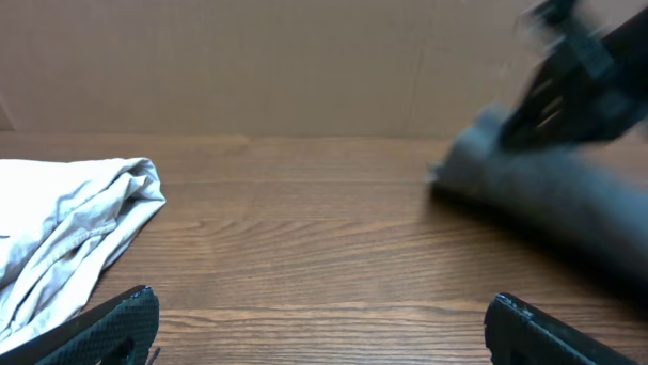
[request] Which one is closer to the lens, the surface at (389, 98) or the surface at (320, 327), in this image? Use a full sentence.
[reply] Of the surface at (389, 98) and the surface at (320, 327), the shallower in depth is the surface at (320, 327).
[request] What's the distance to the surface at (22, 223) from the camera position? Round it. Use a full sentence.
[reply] Measured from the camera, the surface at (22, 223) is 11 in away.
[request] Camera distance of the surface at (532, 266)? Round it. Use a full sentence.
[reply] The distance from the camera to the surface at (532, 266) is 14 in.
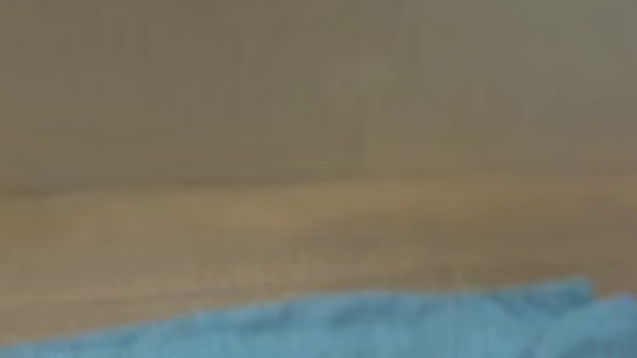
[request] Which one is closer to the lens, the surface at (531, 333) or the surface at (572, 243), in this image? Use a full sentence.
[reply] Of the surface at (531, 333) and the surface at (572, 243), the shallower in depth is the surface at (531, 333).
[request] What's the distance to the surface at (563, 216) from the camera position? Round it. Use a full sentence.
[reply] Measured from the camera, the surface at (563, 216) is 30 in away.
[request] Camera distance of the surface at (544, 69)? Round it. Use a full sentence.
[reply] The distance from the camera to the surface at (544, 69) is 30 in.
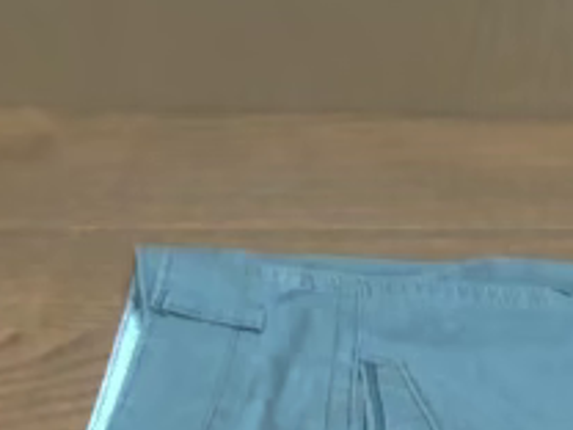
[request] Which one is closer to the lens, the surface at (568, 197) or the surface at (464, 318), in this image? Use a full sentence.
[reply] Of the surface at (568, 197) and the surface at (464, 318), the shallower in depth is the surface at (464, 318).
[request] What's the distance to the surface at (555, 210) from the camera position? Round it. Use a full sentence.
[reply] Measured from the camera, the surface at (555, 210) is 21 in away.
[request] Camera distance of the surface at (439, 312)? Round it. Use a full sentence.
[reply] The distance from the camera to the surface at (439, 312) is 17 in.
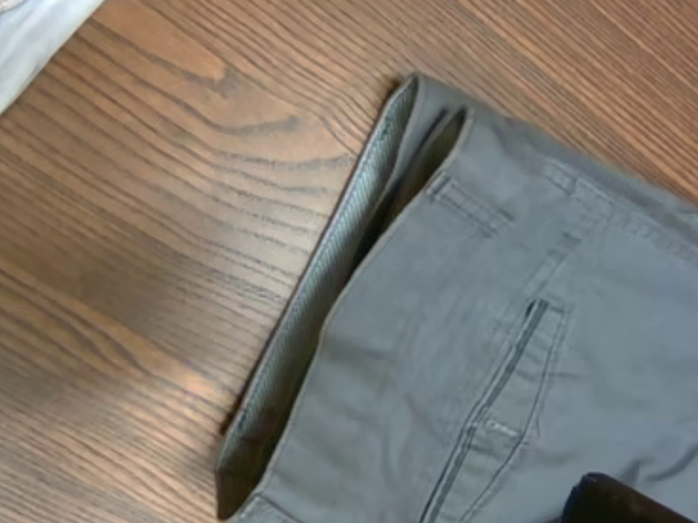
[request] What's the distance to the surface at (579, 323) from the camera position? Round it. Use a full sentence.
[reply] Measured from the camera, the surface at (579, 323) is 13 in away.
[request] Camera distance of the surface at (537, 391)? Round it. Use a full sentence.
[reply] The distance from the camera to the surface at (537, 391) is 13 in.
